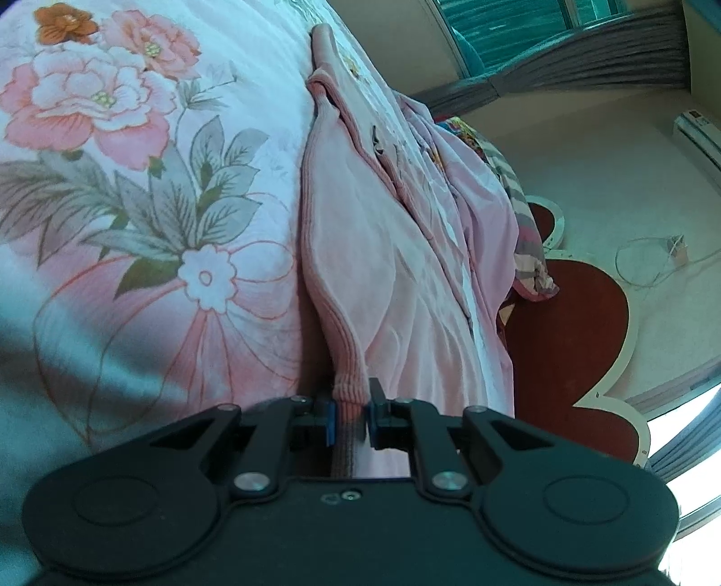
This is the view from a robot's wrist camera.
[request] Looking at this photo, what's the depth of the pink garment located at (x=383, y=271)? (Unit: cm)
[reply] 23.2 cm.
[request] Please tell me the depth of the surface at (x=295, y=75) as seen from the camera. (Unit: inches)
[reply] 8.9 in.
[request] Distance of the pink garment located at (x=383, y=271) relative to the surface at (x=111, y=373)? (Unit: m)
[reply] 0.189 m.
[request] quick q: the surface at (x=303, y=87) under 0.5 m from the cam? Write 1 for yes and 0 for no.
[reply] 1
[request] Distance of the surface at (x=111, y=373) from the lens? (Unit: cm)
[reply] 6.6 cm.
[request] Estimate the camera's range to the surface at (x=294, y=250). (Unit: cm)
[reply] 15.5 cm.
